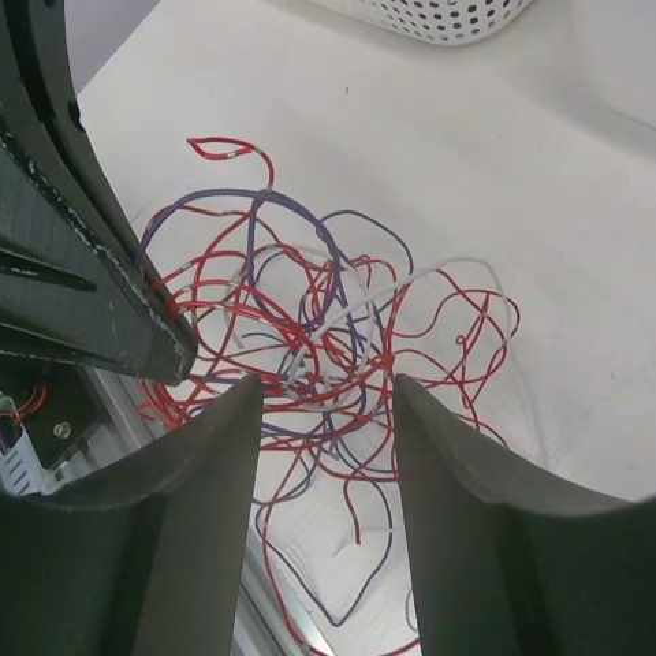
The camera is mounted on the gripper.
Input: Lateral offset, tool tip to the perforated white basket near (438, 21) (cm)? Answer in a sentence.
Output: The side-to-side move that centers the gripper on the perforated white basket is 7.4 cm right.
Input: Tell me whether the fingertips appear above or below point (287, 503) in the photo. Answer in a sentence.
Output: In the photo, the fingertips are above point (287, 503).
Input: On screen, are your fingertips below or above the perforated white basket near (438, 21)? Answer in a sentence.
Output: The fingertips appear below the perforated white basket near (438, 21) in the image.
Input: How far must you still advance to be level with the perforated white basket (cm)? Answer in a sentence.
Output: The fingertips would draw level with the perforated white basket after a forward move of 31.3 cm.
